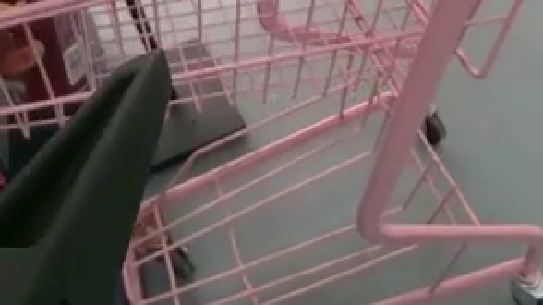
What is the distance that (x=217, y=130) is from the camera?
1.210 meters

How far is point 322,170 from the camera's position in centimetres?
114.7

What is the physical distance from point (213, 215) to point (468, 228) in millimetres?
510

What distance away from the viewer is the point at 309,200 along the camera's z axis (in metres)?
1.112

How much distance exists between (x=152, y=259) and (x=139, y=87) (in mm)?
947

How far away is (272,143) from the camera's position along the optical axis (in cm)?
115.1

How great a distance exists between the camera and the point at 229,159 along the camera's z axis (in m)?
1.198

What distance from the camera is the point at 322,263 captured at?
103.7cm

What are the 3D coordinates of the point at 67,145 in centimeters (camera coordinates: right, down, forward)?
(-3.2, -0.1, 10.2)

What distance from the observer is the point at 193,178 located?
1172mm

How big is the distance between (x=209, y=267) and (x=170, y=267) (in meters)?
0.091

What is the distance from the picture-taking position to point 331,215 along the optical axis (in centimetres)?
109.1

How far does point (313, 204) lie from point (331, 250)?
0.318 ft

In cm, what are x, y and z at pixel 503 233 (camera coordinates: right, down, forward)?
(29.9, 10.6, 76.6)

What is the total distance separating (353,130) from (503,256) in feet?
1.193

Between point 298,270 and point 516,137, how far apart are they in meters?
0.516

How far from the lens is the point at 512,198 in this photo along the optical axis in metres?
1.104

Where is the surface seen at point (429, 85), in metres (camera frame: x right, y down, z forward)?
(0.130, -0.054, 0.488)
